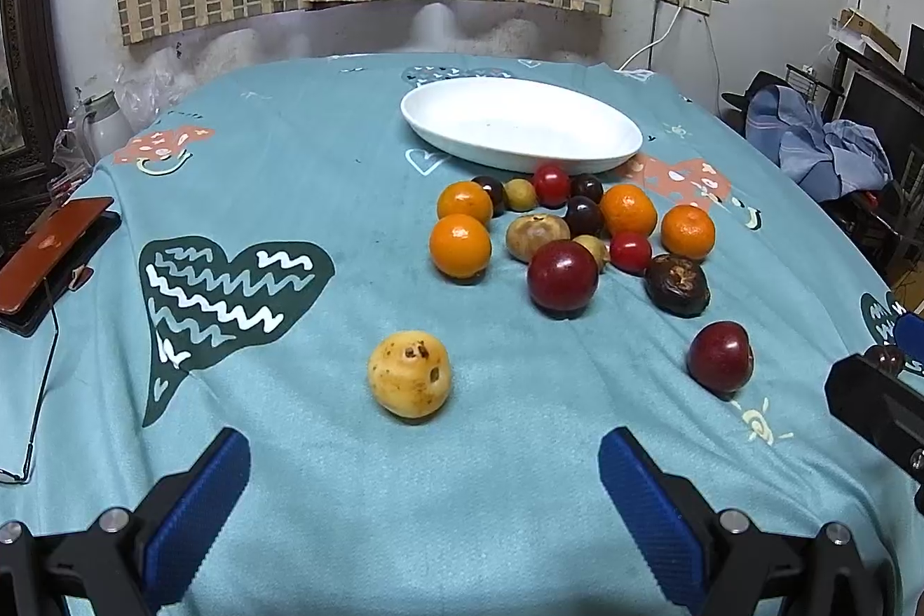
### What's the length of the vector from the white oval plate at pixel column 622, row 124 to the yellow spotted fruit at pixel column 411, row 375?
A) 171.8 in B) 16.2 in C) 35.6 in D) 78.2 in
B

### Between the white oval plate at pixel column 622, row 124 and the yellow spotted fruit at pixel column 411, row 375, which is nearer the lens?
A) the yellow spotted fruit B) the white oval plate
A

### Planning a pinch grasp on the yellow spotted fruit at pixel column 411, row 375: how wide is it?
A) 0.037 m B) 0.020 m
A

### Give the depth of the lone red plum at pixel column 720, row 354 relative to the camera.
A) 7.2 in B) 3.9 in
A

